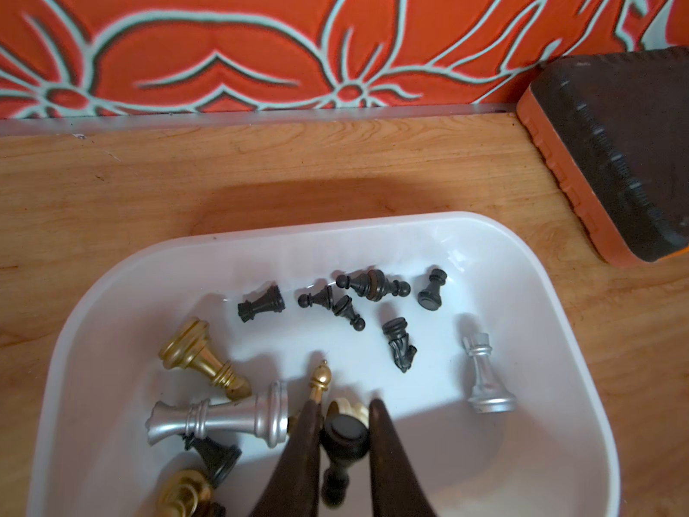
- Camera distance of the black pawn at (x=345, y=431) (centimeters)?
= 8.8
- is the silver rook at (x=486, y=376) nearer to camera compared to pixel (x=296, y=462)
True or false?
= false
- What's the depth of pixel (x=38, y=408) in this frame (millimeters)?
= 159
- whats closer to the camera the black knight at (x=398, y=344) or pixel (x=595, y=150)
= black knight at (x=398, y=344)
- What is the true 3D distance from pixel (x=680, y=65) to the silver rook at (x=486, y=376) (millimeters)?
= 401
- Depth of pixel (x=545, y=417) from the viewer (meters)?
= 0.173
